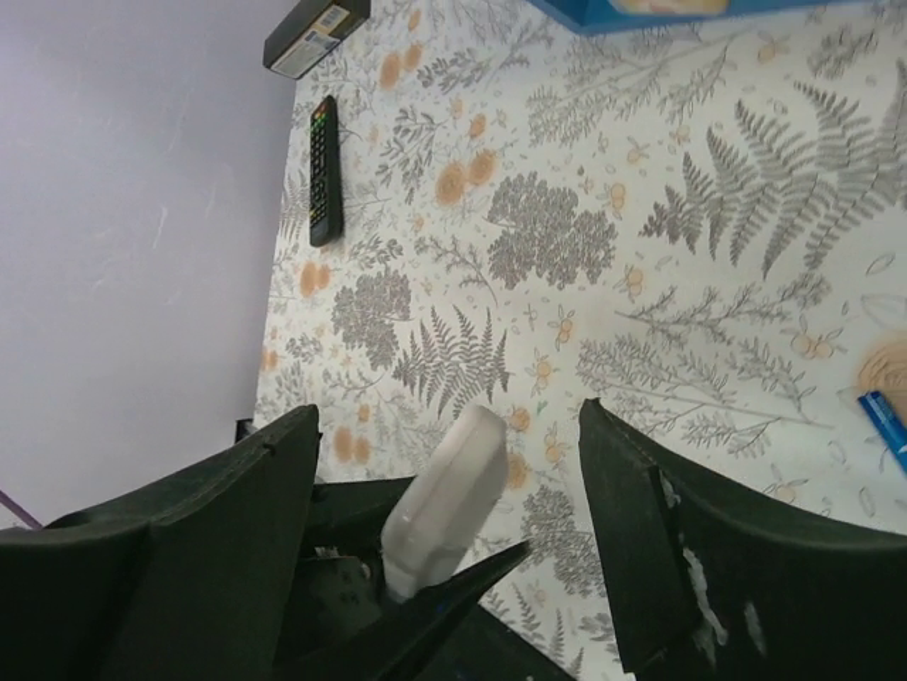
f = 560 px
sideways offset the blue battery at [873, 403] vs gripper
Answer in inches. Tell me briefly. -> Just about 7.5 inches right.
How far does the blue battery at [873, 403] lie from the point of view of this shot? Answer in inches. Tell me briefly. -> Depth: 9.8 inches.
